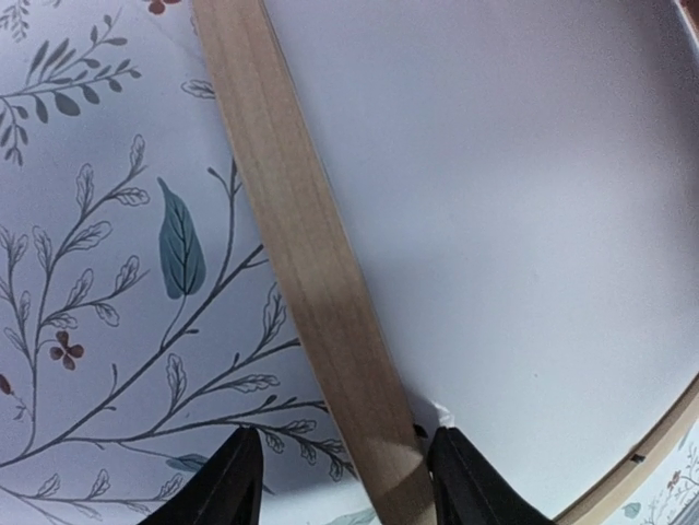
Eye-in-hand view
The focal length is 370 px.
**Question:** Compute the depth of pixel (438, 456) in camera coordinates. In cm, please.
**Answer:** 8.9 cm

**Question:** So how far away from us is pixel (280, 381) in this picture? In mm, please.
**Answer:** 105 mm

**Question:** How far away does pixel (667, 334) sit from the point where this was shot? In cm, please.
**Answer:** 14.5 cm

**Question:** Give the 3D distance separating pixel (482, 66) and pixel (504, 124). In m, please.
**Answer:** 0.024 m

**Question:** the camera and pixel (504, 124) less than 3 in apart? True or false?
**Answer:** false

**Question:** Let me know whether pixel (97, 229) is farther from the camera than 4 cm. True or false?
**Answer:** true

